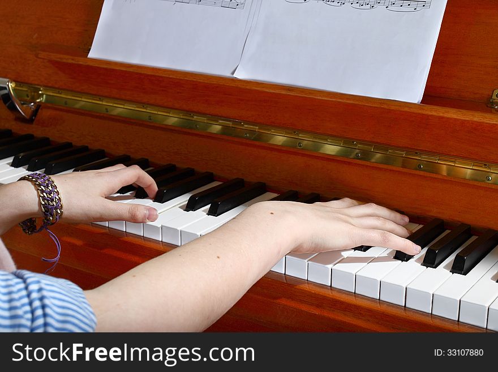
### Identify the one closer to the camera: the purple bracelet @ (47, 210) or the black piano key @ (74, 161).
The purple bracelet

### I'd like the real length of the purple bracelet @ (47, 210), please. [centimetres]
Approx. 10 cm

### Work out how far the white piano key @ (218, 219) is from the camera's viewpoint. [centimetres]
Approx. 99 cm

